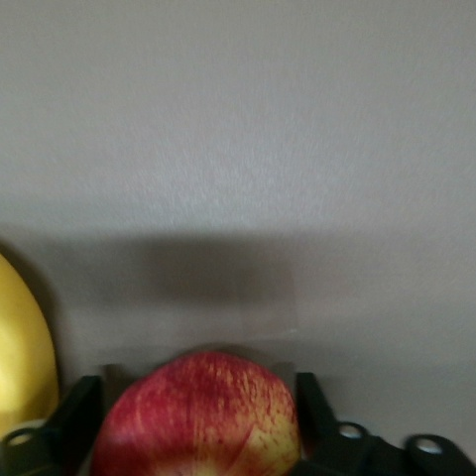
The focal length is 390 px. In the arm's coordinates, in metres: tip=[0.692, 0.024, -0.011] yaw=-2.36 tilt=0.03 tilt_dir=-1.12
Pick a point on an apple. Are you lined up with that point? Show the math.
Apple: pixel (211, 414)
Where the gripper would land: (200, 387)
Offset right in the image ≈ 0.006 m
Offset up in the image ≈ 0.012 m, ignoring height (the point only appears below the landing spot because of the viewpoint)
Image right, in the arm's axes = (cos(yaw), sin(yaw)) = (cos(-2.36), sin(-2.36)) = (-0.710, -0.704)
Image up, in the arm's axes = (-sin(yaw), cos(yaw)) = (0.704, -0.710)
Move = offset right · image right + offset up · image up = 0.006 · (-0.710, -0.704) + 0.012 · (0.704, -0.710) = (0.004, -0.013) m
Goal = tip + move = (0.692, 0.024) + (0.004, -0.013) = (0.696, 0.011) m
Length of the move = √(0.004² + (-0.013)²) = 0.014 m
Lined up (within 0.02 m)? 0.014 < 0.02, so yes
